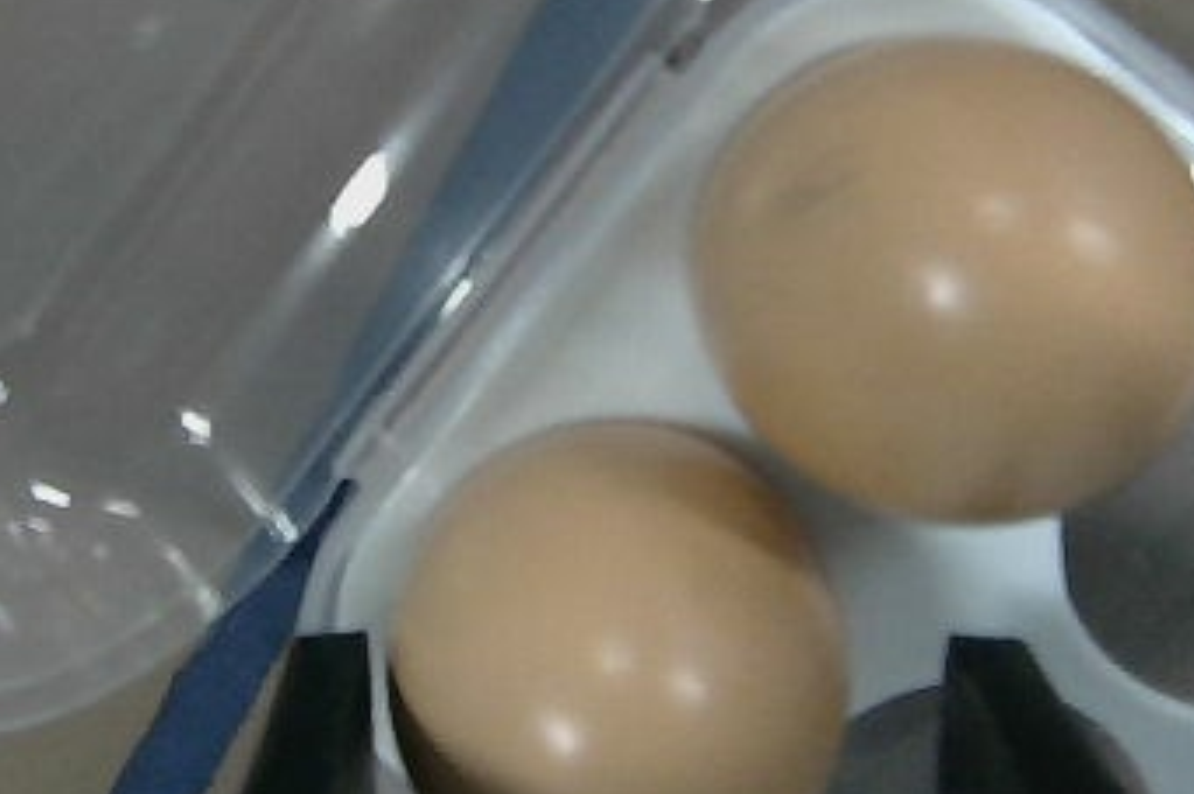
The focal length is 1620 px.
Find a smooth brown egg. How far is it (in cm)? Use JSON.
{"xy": [618, 655], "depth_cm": 13.1}
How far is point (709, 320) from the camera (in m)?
0.14
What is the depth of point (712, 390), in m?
0.15
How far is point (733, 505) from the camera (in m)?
0.14
